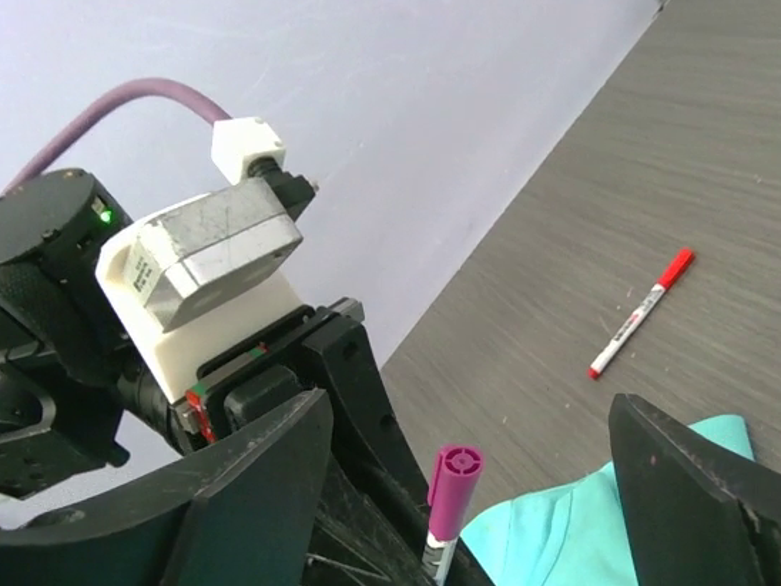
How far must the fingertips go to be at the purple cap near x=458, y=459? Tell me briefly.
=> The separation between the fingertips and the purple cap near x=458, y=459 measures 34 millimeters.
